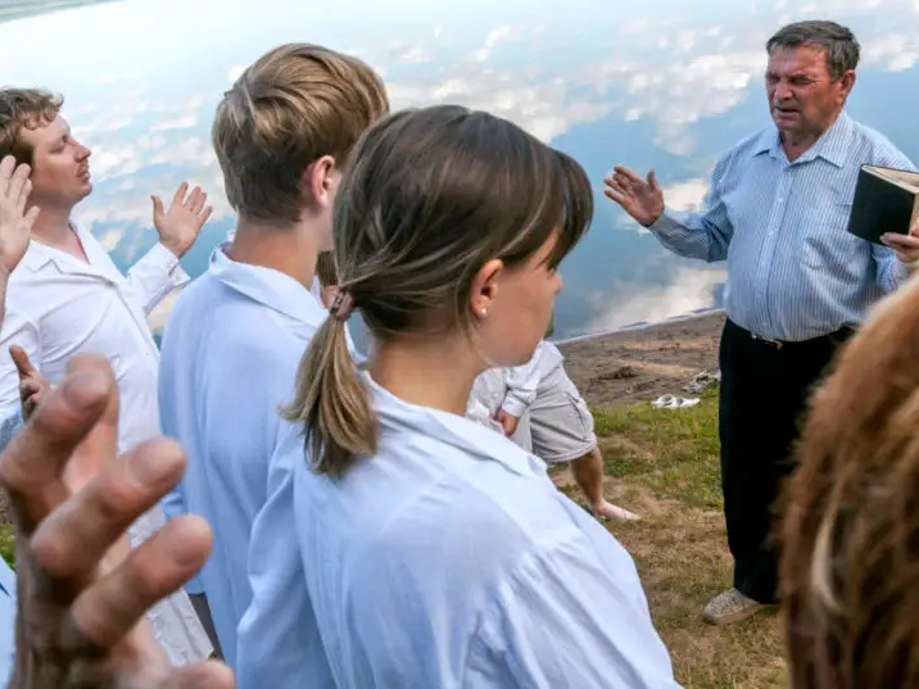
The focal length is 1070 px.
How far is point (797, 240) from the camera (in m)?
2.679
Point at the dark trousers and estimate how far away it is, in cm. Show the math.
Location: (760, 439)
Opposite edges: (742, 592), (774, 345)
Apparent size = sqrt((774 - 742)^2 + (592 - 345)^2) = 249 px
Physical size ≈ 66.3 cm
Depth = focal length * physical size / apparent size = 1070 * 66.3 / 249 = 284.9 cm
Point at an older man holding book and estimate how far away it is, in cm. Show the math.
Location: (781, 279)
Opposite edges: (738, 620), (818, 26)
Apparent size = sqrt((818 - 738)^2 + (620 - 26)^2) = 599 px
Physical size ≈ 154.5 cm
Depth = focal length * physical size / apparent size = 1070 * 154.5 / 599 = 276.0 cm
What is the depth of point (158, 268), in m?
2.840
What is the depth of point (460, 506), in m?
1.314
